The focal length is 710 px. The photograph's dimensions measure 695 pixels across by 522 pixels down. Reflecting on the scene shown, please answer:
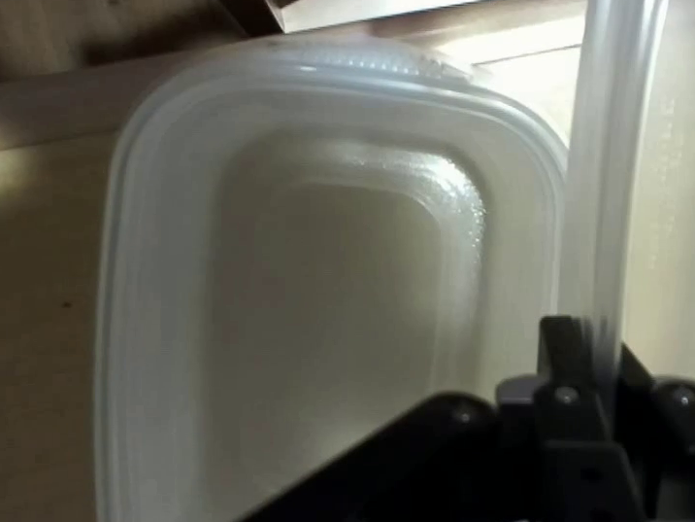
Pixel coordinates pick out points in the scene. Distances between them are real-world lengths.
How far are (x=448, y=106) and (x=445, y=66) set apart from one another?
0.01m

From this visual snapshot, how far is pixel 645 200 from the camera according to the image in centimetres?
29.2

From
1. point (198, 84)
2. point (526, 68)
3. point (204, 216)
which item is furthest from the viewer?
point (526, 68)

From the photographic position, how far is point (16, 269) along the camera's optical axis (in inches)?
12.19

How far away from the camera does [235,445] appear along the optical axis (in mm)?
291

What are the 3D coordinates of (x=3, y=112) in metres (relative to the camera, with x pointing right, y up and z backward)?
(-0.132, 0.057, -0.301)

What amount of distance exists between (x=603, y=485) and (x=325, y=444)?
221mm

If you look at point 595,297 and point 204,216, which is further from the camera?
point 204,216

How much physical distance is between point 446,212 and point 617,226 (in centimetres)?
13.7

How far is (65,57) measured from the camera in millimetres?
1052

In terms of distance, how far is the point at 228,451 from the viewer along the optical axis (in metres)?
0.29

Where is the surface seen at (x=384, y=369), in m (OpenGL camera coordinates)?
(0.016, -0.046, -0.297)

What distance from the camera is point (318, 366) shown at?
0.973 feet

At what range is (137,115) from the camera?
0.23 meters

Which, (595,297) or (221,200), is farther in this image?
(221,200)

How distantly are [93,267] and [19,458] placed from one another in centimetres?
9.1

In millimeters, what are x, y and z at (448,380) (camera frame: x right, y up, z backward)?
(43, -51, -297)

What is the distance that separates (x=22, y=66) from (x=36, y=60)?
20 millimetres

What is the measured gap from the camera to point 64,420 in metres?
0.32

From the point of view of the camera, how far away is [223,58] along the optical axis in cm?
23.1

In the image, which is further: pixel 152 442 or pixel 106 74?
pixel 106 74

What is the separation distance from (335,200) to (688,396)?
18.3cm

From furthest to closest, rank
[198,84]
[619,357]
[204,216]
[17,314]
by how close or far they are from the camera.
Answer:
[17,314] > [204,216] > [198,84] > [619,357]
